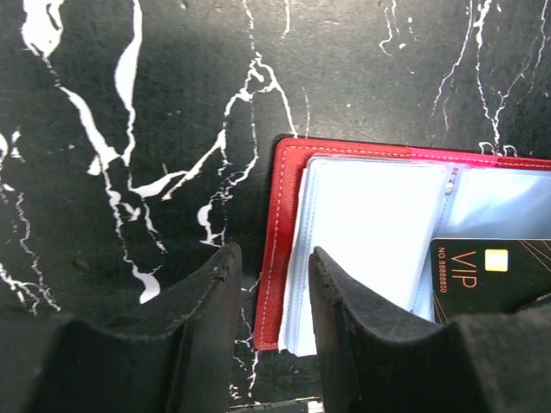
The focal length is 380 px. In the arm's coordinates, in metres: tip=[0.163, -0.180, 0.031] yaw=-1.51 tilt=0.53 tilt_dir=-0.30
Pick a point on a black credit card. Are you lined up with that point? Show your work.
Black credit card: at (500, 270)
Where the gripper would land: (266, 237)
Gap right in the image ~ 0.098 m
Gap up in the image ~ -0.013 m
Image right, in the arm's axes = (cos(yaw), sin(yaw)) = (cos(-1.51), sin(-1.51)) = (0.061, -0.998)
Image up, in the arm's axes = (-sin(yaw), cos(yaw)) = (0.998, 0.061)
Move = gap right * image right + gap up * image up = 0.098 * (0.061, -0.998) + (-0.013) * (0.998, 0.061) = (-0.007, -0.099) m
New position = tip + move = (0.163, -0.180) + (-0.007, -0.099) = (0.156, -0.279) m
Distance to move = sqrt((-0.007)**2 + (-0.099)**2) = 0.099 m
Lined up (within 0.02 m)? 0.099 >= 0.02, so no
